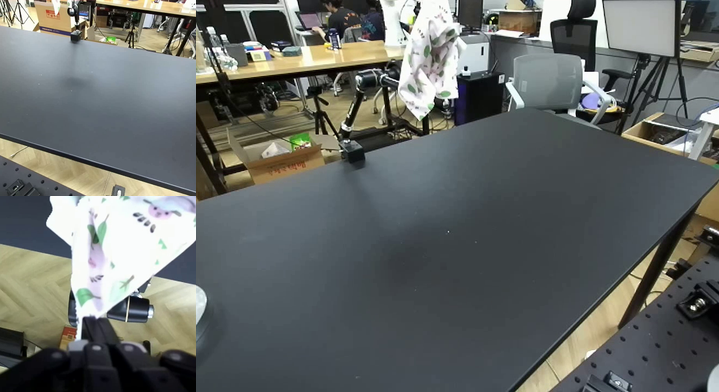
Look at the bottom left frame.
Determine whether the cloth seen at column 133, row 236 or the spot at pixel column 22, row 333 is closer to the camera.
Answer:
the cloth seen at column 133, row 236
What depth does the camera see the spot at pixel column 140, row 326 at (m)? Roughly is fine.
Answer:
1.99 meters
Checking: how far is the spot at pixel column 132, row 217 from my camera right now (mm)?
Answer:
176 millimeters
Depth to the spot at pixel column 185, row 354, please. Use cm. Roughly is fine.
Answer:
13 centimeters
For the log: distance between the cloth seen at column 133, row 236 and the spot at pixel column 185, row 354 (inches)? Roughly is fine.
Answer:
3 inches
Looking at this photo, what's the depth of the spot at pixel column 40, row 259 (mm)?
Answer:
1663 millimeters
